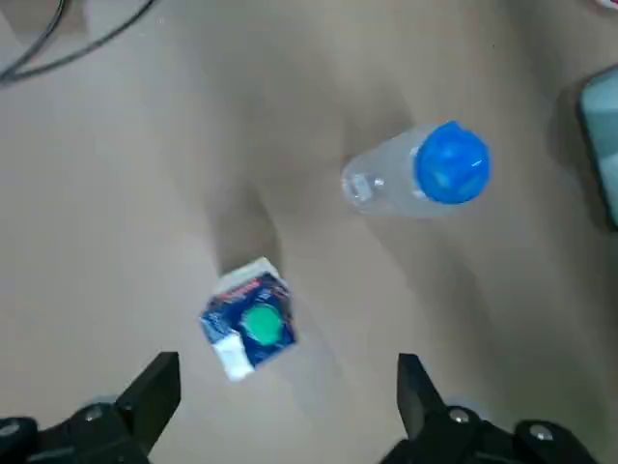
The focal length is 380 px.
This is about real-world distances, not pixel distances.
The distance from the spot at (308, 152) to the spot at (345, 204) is 9.2 centimetres.
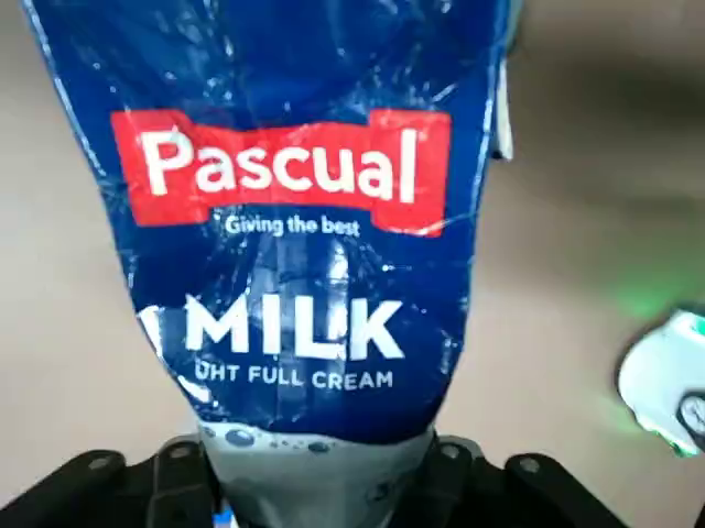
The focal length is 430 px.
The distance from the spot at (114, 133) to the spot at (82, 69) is 1.0 centimetres.
